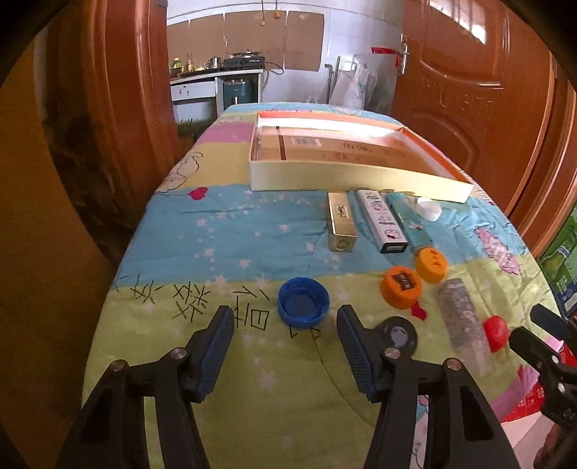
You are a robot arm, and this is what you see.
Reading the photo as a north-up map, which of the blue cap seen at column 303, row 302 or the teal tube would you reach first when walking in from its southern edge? the blue cap
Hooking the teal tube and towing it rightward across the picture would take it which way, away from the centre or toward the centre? away from the centre
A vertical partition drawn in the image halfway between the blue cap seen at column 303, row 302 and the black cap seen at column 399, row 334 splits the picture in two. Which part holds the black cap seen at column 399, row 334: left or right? right
